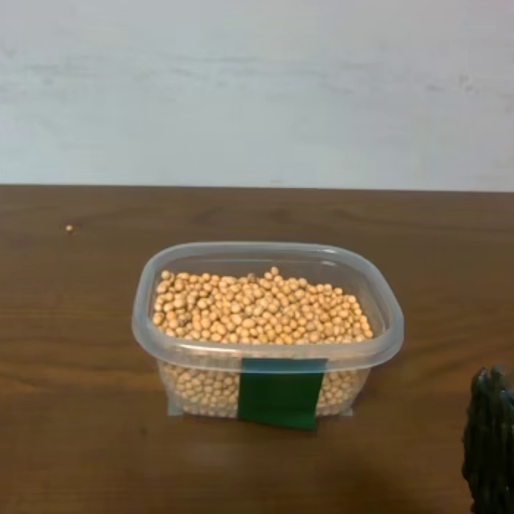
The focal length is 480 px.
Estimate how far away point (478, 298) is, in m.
0.42
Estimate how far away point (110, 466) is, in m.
0.27
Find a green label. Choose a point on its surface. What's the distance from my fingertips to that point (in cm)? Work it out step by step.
Where the fingertips would meet: at (217, 436), depth: about 9.5 cm
Green label: at (276, 394), depth: about 27.1 cm
Forward = object depth - fingertip depth = 27.1 - 9.5 = 17.6 cm
Right of the fingertips: about 3.3 cm
Down from the fingertips: about 4.1 cm
Straight-line distance = sqrt(forward^2 + right^2 + down^2) = sqrt(17.6^2 + 3.3^2 + 4.1^2) = 18.4 cm
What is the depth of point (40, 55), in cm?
53.2
